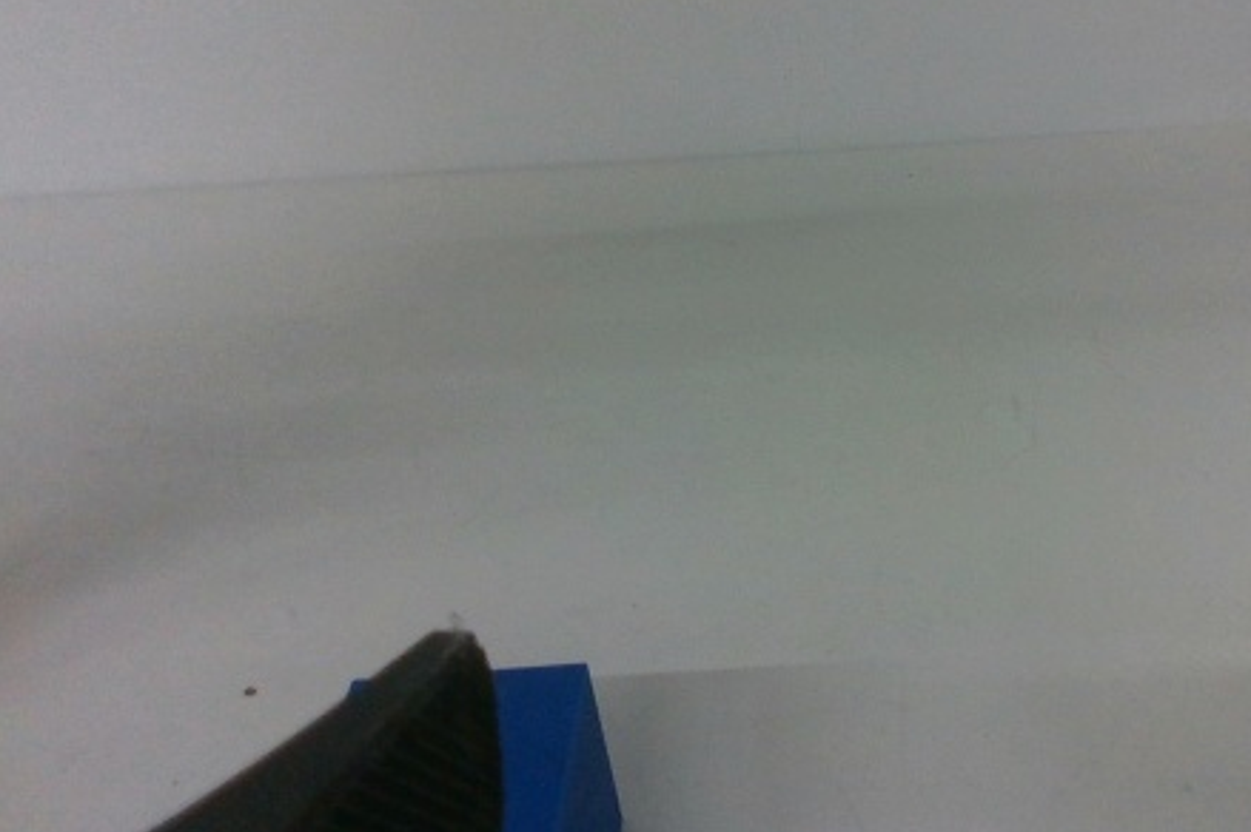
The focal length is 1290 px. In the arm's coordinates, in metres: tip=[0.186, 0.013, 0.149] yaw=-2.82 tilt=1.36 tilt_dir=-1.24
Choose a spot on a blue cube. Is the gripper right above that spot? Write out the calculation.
Blue cube: pixel (548, 773)
Spot straight below the gripper: below the picture
Error right in the picture ≈ -0.064 m
Error up in the picture ≈ 0.090 m
Picture right, in the arm's axes = (cos(yaw), sin(yaw)) = (cos(-2.82), sin(-2.82)) = (-0.949, -0.316)
Picture up, in the arm's axes = (-sin(yaw), cos(yaw)) = (0.316, -0.949)
Move = error right × picture right + error up × picture up = -0.064 × (-0.949, -0.316) + 0.090 × (0.316, -0.949) = (0.089, -0.065) m
Target = tip + move = (0.186, 0.013) + (0.089, -0.065) = (0.275, -0.052) m
Length of the move = √(0.089² + (-0.065)²) = 0.110 m
Lined up (within 0.02 m)? 0.110 ≥ 0.02, so no
